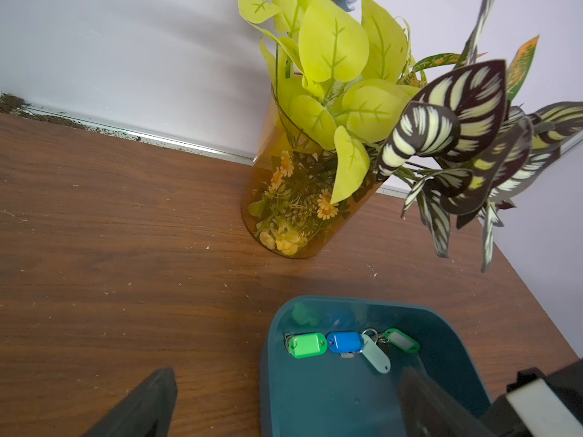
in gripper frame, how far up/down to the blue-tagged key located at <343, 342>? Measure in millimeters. For the arm to point straight at the blue-tagged key located at <343, 342>, its up/down shift in the gripper frame is 163 mm down.
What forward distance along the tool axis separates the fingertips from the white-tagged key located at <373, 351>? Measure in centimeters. 15.1 cm or so.
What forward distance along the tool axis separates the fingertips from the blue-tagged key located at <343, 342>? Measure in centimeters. 14.7 cm or so.
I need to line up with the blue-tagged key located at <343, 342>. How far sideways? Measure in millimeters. About 73 mm to the right.
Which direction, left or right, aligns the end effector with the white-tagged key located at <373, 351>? right
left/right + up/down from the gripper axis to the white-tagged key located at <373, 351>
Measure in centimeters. You'd move 11.3 cm to the right and 18.3 cm down.
